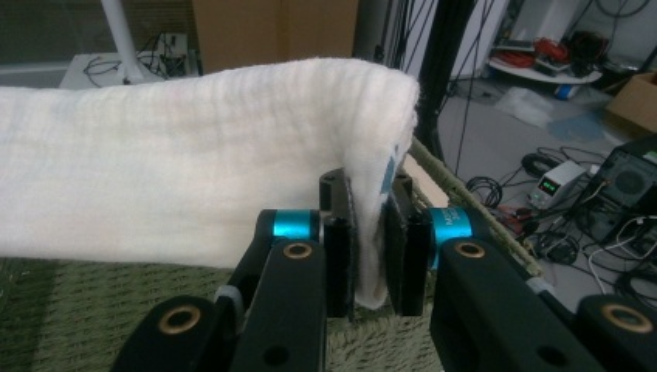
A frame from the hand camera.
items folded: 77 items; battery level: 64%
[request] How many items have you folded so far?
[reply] I have folded 77 items so far.
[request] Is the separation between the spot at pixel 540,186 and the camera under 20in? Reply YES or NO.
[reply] NO
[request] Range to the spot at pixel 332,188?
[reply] about 3.8in
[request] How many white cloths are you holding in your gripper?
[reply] I am holding one white cloth.
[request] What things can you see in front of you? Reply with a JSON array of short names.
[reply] ["white cloth", "black gripper fingers", "green woven surface", "cardboard boxes", "cables", "electronic equipment"]
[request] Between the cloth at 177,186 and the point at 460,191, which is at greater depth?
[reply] the point at 460,191
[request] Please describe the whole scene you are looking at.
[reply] My black gripper is pinching the end of a white folded cloth above a green woven surface. Behind it is a cluttered room with cardboard boxes, and electronic equipment and tangled cables lie on the grey floor to the right.
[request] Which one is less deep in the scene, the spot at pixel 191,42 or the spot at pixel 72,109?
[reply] the spot at pixel 72,109
